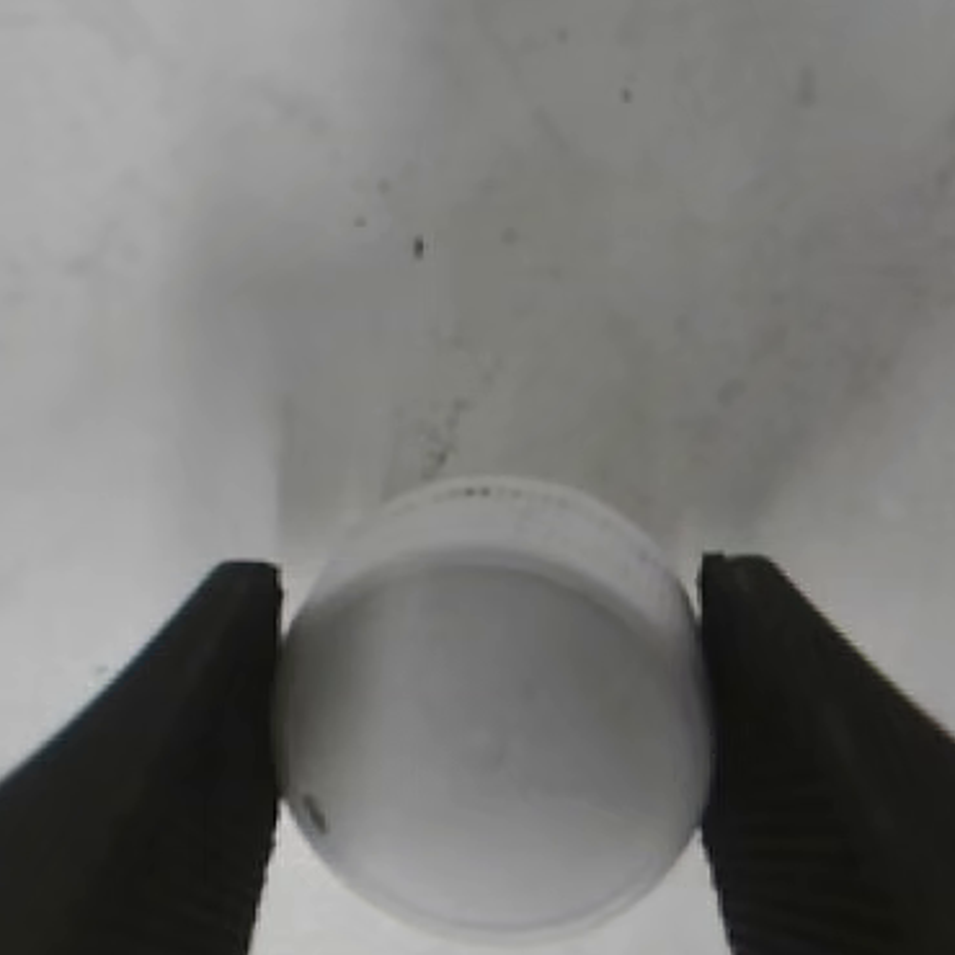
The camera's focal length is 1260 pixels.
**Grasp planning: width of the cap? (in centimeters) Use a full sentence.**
The true width of the cap is 3.7 cm.

